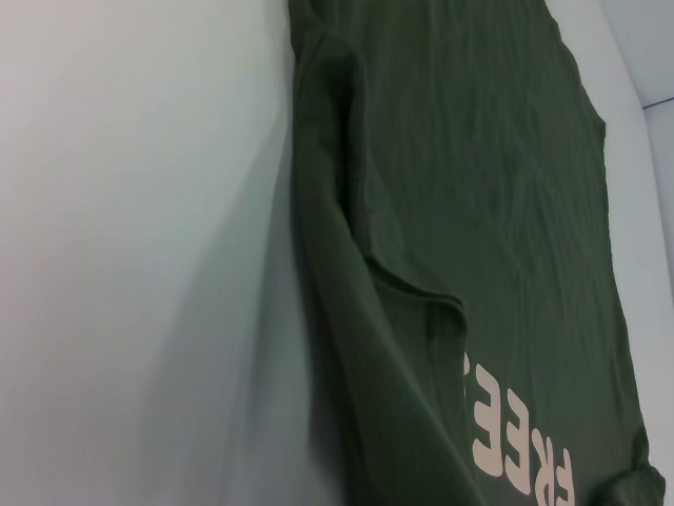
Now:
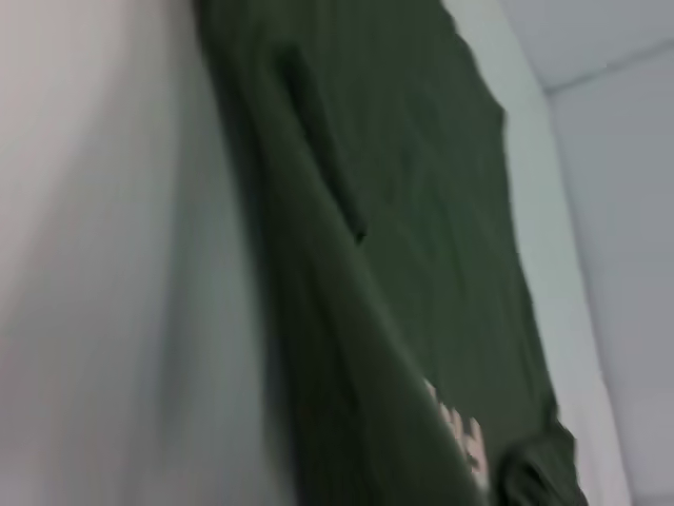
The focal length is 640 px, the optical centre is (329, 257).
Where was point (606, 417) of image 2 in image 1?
out of view
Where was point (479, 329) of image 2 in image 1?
[573, 354]
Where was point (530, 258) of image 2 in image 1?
[623, 281]
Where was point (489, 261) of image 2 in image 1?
[584, 282]
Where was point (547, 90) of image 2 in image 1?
[645, 106]
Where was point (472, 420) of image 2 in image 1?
[564, 450]
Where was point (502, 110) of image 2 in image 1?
[603, 123]
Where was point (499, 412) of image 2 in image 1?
[590, 444]
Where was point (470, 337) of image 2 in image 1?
[564, 362]
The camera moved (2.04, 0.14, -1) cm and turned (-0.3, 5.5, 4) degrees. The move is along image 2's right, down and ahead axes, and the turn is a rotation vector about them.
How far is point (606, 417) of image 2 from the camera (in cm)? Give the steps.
Same point in image 1: out of view, so can't triangulate
Estimated depth ≈ 86.3 cm
